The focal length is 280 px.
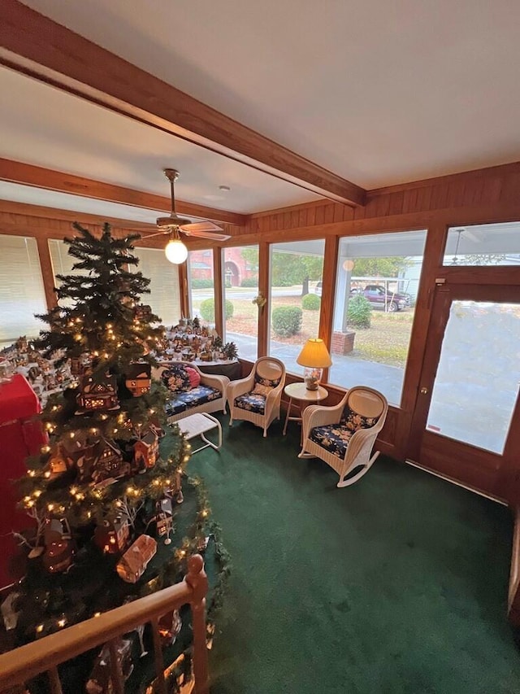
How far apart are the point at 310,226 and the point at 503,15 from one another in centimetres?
263

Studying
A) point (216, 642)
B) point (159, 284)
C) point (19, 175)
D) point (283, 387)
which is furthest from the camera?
point (159, 284)

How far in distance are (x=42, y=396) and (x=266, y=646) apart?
2.84 metres

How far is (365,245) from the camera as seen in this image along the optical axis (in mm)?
3363

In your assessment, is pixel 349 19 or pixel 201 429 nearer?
pixel 349 19

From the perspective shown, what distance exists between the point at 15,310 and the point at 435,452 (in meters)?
6.04

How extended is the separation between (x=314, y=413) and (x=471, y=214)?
2368 mm

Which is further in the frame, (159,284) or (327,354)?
(159,284)

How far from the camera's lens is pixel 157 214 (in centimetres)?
438

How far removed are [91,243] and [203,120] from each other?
95cm

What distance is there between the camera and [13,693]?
3.59 ft

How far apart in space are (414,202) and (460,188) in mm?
371

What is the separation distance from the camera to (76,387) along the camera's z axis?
1582 mm

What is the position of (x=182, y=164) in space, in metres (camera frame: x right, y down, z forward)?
(-0.67, -1.57, 2.44)

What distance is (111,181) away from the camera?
2.95 meters

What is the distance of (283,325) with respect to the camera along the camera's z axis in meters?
4.38

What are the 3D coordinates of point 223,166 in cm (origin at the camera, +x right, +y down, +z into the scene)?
(-31, -155, 244)

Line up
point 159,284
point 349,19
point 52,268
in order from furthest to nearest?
point 159,284, point 52,268, point 349,19

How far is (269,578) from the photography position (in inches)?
77.0

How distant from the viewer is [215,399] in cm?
381

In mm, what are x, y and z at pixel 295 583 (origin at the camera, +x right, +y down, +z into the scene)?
(240, 1609, 1930)

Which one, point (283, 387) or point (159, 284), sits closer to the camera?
point (283, 387)

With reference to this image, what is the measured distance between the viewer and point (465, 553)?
7.14ft
